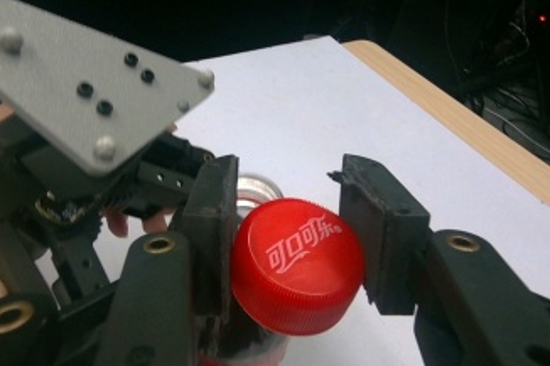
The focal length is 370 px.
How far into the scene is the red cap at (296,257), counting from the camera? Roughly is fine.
8 centimetres.
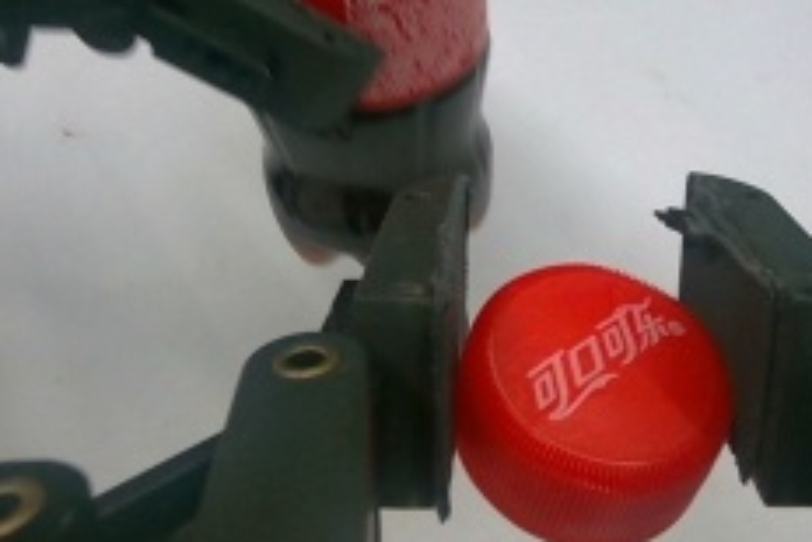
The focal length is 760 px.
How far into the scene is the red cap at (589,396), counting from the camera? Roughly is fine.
8 centimetres.
